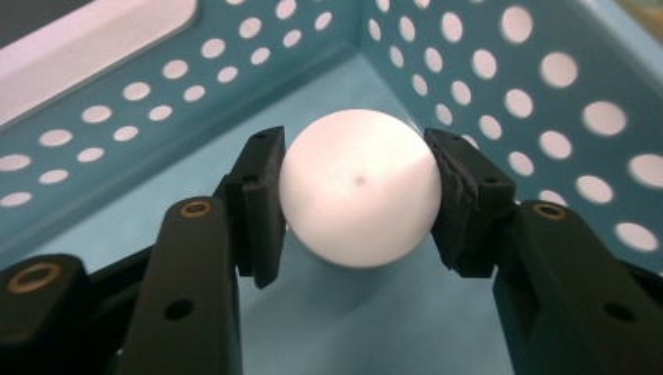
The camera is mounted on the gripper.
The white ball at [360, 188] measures 38 mm across.
